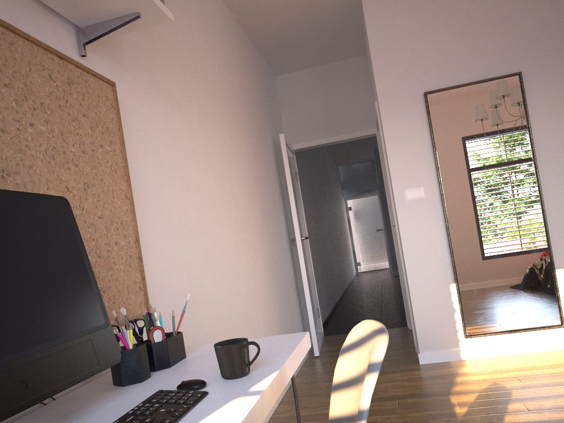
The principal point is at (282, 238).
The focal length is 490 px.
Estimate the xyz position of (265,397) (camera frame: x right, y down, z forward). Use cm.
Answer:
(-3, 32, 99)

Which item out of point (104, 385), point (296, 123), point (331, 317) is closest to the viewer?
point (104, 385)

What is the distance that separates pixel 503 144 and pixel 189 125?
232 cm

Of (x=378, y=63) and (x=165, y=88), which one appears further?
(x=378, y=63)

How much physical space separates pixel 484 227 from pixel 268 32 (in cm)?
245

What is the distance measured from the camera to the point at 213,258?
2.56 m

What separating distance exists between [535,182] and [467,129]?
614 millimetres

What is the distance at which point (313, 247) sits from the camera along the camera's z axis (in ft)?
20.2

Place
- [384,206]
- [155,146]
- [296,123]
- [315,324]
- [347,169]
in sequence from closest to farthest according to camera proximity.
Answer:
[155,146], [315,324], [296,123], [384,206], [347,169]

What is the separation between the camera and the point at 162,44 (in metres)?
2.34

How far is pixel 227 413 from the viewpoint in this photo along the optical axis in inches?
34.9

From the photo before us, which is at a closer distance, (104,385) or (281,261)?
(104,385)

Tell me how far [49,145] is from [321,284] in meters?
5.22

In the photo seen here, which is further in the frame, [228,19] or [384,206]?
[384,206]

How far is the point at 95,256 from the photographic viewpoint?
1.44 metres

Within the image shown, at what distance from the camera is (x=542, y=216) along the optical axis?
3.50 metres

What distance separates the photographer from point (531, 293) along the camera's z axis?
352 centimetres

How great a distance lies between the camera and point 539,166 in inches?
138

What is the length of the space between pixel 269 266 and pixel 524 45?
2451 mm

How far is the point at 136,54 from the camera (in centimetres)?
205

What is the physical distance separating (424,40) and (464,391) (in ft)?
8.25

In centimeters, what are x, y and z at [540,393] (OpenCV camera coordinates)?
(145, 87, 273)

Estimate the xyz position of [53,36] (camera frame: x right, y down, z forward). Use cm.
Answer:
(-70, -62, 149)
